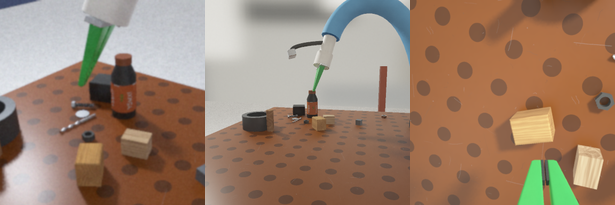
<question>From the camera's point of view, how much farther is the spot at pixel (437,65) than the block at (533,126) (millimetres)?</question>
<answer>65 mm</answer>
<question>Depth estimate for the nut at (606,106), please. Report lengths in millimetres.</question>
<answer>220 mm</answer>
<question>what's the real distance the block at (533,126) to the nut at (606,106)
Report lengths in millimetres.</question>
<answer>93 mm</answer>
